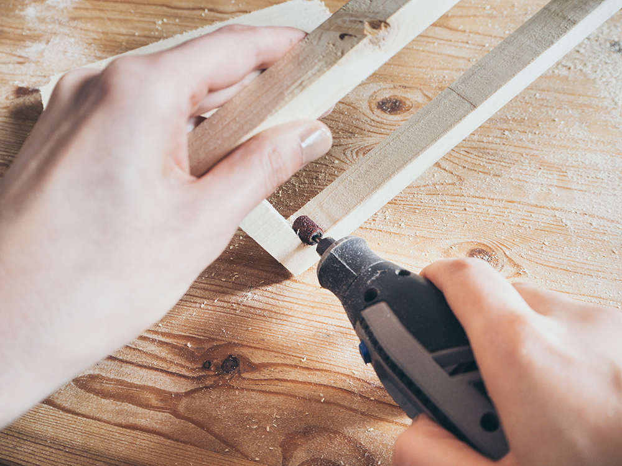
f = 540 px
> More than 0.019 m wide: is that true of the rotary multifunction tool?
yep
> distance from camera to the rotary multifunction tool?
around 0.259 m
